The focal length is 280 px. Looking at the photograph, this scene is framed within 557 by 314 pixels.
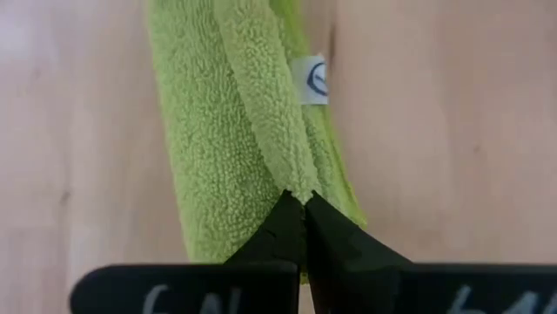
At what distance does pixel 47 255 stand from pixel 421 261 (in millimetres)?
190

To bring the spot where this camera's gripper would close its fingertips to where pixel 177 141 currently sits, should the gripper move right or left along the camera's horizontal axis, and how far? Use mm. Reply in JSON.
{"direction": "left", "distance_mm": 57}

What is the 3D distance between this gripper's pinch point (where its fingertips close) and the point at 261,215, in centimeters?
2.0

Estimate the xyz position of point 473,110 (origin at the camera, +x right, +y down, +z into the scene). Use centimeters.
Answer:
(9.6, -2.3, 13.7)

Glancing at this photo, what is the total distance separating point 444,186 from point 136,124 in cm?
16.0

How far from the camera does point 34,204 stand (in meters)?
0.151

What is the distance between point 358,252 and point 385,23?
0.128m

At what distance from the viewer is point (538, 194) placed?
0.131 metres

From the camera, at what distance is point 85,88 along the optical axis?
0.155 meters

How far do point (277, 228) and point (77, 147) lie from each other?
0.136 m

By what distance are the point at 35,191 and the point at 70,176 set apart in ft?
0.070

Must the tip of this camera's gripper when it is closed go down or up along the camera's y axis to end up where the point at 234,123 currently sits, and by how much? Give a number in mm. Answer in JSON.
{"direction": "up", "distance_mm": 34}

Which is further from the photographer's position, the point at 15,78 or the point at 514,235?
the point at 15,78

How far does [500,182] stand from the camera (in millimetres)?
133

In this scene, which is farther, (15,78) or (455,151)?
(15,78)

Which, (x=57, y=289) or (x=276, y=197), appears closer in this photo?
(x=276, y=197)

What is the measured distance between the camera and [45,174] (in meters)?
0.152

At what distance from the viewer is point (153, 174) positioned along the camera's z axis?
147 mm

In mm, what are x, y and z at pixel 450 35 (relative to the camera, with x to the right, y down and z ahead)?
(87, -62, 142)

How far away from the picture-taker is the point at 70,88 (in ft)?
0.511

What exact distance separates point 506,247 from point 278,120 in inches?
4.78

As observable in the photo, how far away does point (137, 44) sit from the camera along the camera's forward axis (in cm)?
15.5

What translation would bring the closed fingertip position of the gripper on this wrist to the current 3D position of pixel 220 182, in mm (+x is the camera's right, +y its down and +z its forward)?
(-35, -8, 12)

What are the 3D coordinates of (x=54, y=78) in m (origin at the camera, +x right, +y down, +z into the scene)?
(-0.126, -0.045, 0.157)

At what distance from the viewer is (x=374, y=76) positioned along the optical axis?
143 mm
